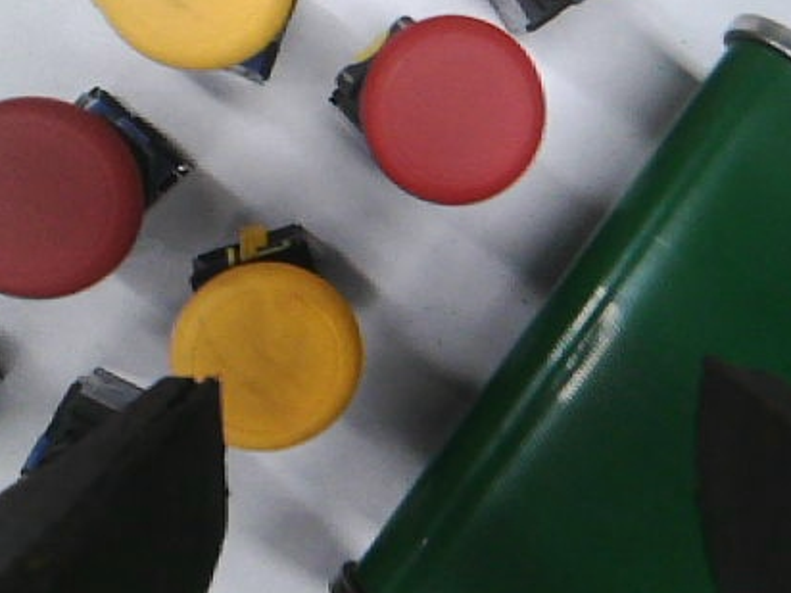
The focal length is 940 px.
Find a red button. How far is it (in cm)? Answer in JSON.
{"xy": [452, 96], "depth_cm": 19.3}
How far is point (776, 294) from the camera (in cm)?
21.3
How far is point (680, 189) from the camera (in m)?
0.209
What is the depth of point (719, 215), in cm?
20.8
